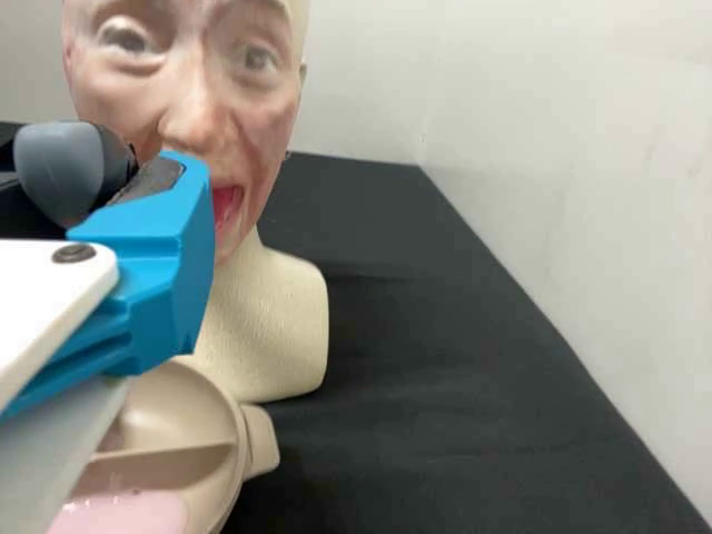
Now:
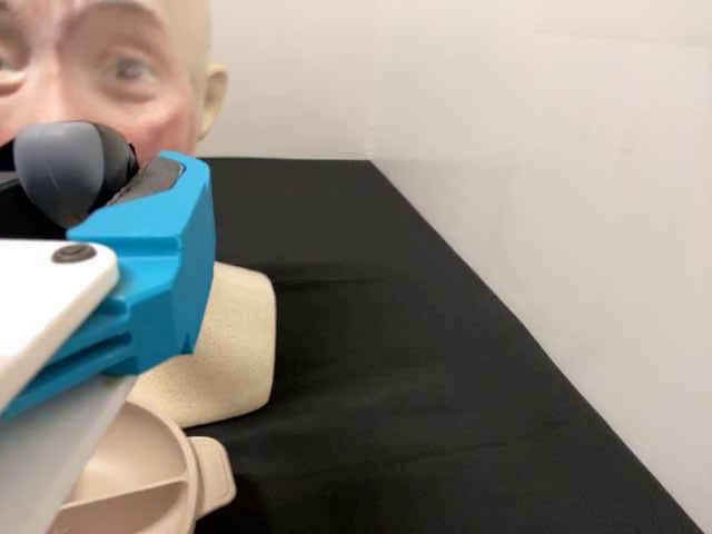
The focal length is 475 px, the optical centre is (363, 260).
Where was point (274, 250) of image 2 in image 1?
[324, 245]
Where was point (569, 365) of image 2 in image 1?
[609, 383]
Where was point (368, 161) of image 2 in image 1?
[418, 167]
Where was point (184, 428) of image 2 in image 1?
[239, 399]
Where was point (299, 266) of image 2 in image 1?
[348, 262]
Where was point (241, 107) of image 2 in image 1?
[301, 106]
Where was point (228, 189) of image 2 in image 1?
[283, 184]
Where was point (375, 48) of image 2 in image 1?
[435, 57]
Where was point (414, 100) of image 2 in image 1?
[471, 110]
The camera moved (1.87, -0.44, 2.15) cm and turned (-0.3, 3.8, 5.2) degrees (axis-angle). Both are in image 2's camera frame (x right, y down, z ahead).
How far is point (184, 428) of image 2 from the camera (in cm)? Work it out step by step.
In image 1: (239, 399)
Lens distortion: small
Without the rotation = (239, 399) rotated by (0.3, -3.8, -5.2) degrees = (218, 411)
Disparity in x = 218 − 184 = 34 px
Pixels from centre = 218 − 363 = -145 px
Depth = (focal length × move right − pixels from centre × move ahead) ÷ disparity = (475 × 1.87 − (-145) × 2.15) ÷ 34 = (888.25 − (-311.75)) ÷ 34 = 1200 ÷ 34 = 35.3 cm
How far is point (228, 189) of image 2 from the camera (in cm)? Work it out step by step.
In image 1: (283, 184)
Lens distortion: small
Without the rotation = (283, 184) rotated by (0.3, -3.8, -5.2) degrees = (243, 189)
Disparity in x = 243 − 228 = 15 px
Pixels from centre = 243 − 363 = -120 px
Depth = (focal length × move right − pixels from centre × move ahead) ÷ disparity = (475 × 1.87 − (-120) × 2.15) ÷ 15 = (888.25 − (-258)) ÷ 15 = 1146.25 ÷ 15 = 76.4 cm
